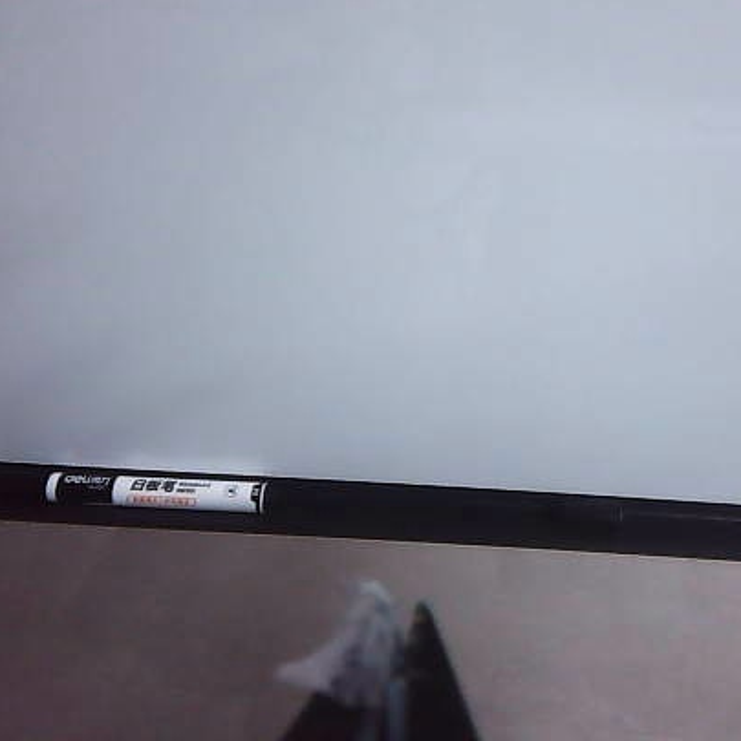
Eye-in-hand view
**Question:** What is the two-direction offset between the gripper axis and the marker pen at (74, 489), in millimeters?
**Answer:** 220 millimetres left, then 238 millimetres down

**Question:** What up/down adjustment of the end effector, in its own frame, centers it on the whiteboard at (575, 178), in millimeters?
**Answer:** 55 millimetres down

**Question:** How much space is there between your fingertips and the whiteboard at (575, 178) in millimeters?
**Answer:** 306 millimetres

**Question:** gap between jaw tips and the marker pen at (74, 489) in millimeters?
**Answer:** 436 millimetres

